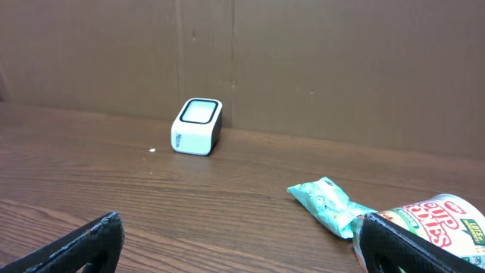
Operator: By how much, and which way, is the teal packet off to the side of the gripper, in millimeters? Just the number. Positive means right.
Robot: 115
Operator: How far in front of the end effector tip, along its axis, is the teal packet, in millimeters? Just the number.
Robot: 216
